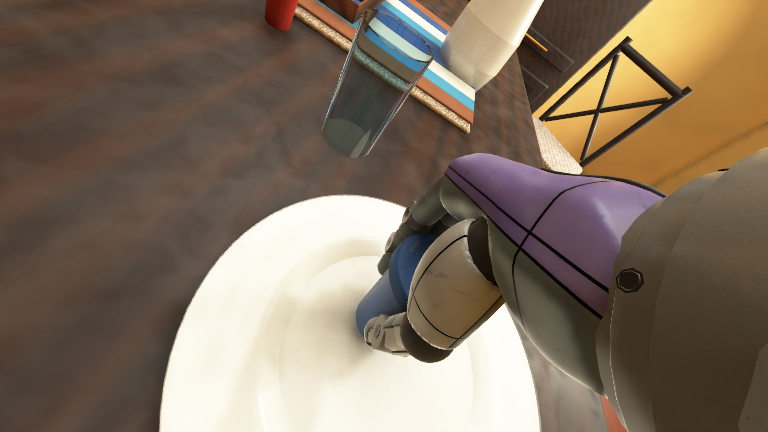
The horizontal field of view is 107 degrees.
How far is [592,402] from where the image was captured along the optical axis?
283mm

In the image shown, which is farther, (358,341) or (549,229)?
(358,341)

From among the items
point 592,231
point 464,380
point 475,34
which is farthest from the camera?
point 475,34

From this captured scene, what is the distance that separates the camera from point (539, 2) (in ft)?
1.592

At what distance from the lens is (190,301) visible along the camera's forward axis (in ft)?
0.565

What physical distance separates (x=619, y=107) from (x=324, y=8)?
174.8cm

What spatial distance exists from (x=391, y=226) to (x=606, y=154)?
10.445 ft

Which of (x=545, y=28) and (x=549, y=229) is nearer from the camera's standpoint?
(x=549, y=229)

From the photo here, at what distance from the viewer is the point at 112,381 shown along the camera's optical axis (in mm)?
139

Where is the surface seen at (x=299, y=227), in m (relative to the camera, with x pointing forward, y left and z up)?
(0.215, 0.063, -0.009)

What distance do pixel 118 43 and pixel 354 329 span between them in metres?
0.314

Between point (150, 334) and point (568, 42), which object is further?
point (568, 42)

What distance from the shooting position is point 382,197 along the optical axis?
30.1 cm

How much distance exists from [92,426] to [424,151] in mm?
368

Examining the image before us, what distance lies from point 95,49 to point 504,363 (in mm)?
422

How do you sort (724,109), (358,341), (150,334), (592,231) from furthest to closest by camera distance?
(724,109) → (358,341) → (150,334) → (592,231)

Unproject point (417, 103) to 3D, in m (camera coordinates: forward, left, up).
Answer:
(0.460, -0.053, 0.179)

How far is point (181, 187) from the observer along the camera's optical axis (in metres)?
0.207

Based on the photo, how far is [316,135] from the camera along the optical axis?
1.001 ft

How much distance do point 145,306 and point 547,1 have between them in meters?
2.072

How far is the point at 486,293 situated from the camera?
8.6 centimetres

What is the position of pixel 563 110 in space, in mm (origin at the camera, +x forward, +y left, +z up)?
(2476, -1542, 906)

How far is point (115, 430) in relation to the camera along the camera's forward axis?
132 mm
